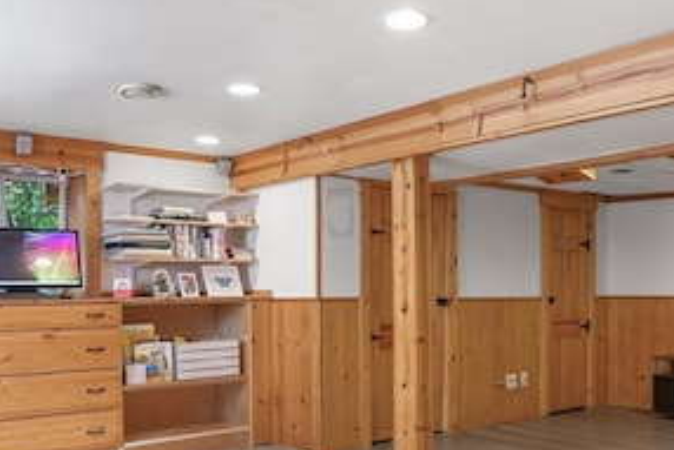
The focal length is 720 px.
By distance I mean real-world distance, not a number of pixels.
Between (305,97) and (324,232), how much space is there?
4.62 feet

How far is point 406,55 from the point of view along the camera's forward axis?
331 centimetres

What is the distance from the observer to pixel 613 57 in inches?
128

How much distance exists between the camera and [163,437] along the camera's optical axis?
198 inches

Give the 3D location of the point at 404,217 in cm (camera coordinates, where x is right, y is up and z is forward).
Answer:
(41, 3, 447)

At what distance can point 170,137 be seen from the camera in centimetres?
511

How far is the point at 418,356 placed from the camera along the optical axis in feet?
14.4

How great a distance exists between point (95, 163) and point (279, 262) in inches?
58.9

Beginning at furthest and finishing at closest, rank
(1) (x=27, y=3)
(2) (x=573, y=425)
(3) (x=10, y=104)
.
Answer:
(2) (x=573, y=425), (3) (x=10, y=104), (1) (x=27, y=3)

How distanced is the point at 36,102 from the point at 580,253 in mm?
5275

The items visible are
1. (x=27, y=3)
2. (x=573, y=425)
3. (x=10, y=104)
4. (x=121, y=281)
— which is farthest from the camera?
(x=573, y=425)

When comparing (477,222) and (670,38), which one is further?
(477,222)

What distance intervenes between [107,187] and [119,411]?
5.21 feet

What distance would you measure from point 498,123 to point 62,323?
2.95m

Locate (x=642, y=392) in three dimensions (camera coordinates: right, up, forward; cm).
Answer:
(301, -166, 701)

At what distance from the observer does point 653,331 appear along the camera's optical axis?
7050 millimetres

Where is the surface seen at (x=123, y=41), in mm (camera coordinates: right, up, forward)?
(-897, 760, 3144)

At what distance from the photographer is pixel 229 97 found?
403 cm

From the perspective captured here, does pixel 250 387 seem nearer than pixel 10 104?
No

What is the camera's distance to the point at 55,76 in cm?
364

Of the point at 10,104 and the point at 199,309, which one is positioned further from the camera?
the point at 199,309

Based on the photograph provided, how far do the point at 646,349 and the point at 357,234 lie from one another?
351 cm

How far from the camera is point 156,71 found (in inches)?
141
